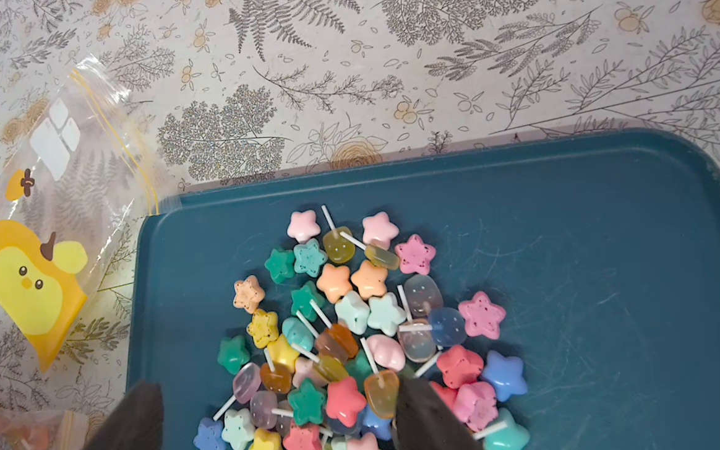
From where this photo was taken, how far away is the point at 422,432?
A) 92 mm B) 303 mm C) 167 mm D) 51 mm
A
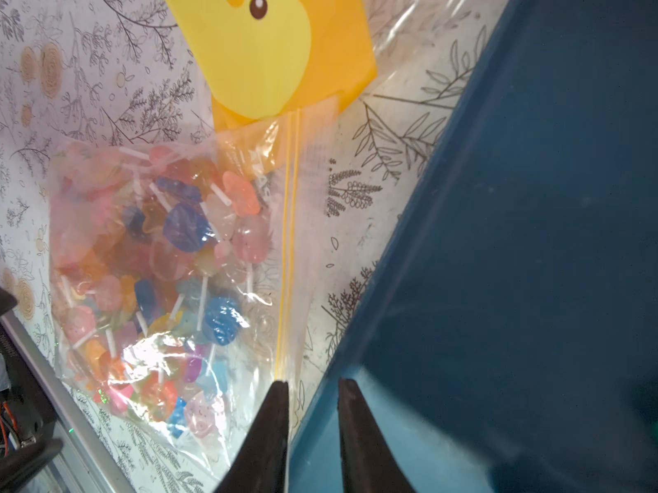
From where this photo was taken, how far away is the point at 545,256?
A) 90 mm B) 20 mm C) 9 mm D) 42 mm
A
